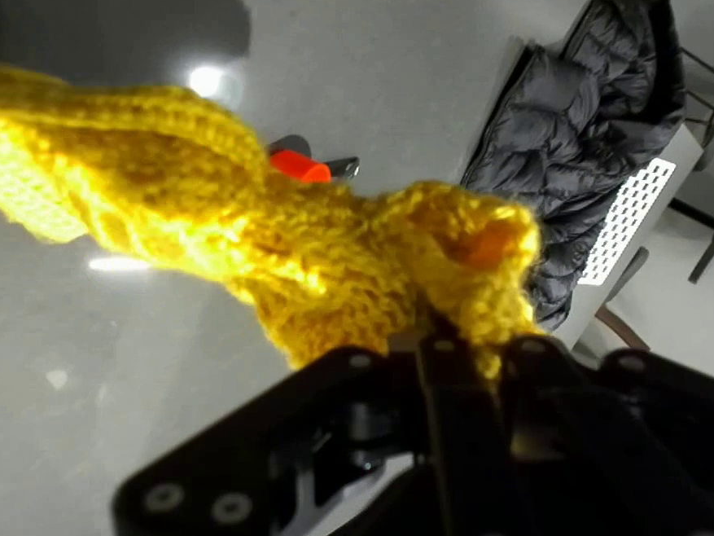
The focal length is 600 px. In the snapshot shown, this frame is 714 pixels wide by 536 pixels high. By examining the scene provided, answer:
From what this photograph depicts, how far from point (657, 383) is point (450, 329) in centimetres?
4.4

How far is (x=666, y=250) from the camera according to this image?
9.928 feet

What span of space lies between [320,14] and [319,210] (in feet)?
0.932

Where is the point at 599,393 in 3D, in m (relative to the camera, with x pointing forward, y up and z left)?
(0.104, -0.022, -0.042)

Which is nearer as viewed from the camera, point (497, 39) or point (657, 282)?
point (497, 39)

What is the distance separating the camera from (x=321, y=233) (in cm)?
15.2

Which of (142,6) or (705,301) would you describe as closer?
(142,6)

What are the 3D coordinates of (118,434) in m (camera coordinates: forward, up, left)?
(0.484, -0.135, 0.194)

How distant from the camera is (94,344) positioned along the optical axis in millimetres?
411

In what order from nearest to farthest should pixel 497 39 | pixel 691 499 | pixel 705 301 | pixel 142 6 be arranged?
pixel 691 499, pixel 142 6, pixel 497 39, pixel 705 301

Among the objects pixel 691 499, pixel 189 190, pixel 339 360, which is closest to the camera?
pixel 691 499

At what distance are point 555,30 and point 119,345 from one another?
547 mm

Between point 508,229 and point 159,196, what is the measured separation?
88 mm

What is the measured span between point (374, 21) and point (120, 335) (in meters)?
0.292

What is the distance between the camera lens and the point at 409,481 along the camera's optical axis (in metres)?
0.092

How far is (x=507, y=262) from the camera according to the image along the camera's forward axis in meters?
0.147

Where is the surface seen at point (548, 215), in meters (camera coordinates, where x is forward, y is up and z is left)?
(0.849, 0.075, -0.271)

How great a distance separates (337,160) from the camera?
19.46 inches

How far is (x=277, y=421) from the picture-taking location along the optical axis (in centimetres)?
10.1

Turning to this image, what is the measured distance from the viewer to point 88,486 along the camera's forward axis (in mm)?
493

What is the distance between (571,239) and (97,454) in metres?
0.669

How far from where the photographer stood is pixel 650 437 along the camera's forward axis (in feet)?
0.304
